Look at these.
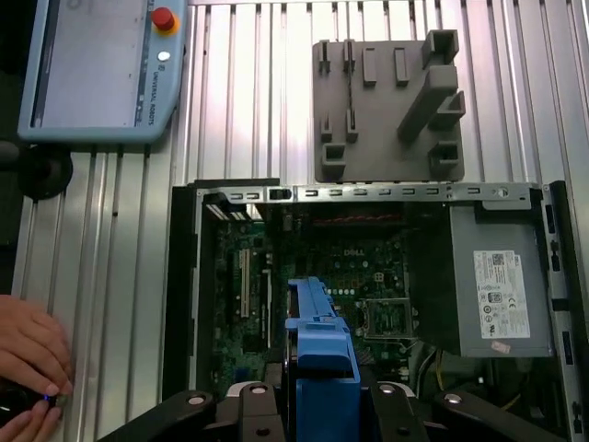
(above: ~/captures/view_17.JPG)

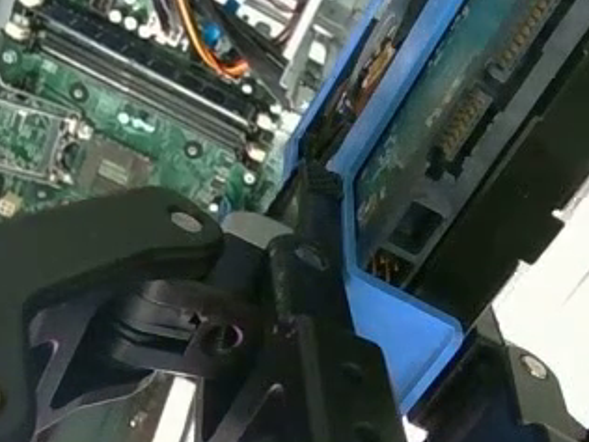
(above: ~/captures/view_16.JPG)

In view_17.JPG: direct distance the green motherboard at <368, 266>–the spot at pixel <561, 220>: 8.5 inches
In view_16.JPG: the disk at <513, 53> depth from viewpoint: 4.4 inches
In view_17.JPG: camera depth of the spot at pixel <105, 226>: 20.3 inches
